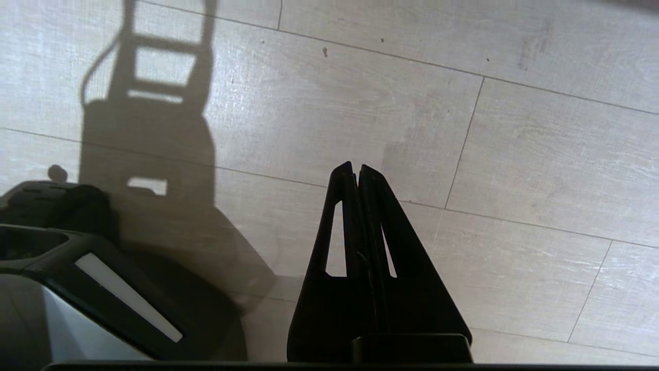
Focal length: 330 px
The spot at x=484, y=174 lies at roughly 50.4 centimeters from the camera.
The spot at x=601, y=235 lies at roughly 54.0 centimeters from the camera.
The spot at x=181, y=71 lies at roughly 45.0 centimeters from the camera.
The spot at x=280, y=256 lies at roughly 52.4 centimeters from the camera.
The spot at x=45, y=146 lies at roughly 46.6 centimeters from the camera.
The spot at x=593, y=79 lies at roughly 47.3 centimeters from the camera.
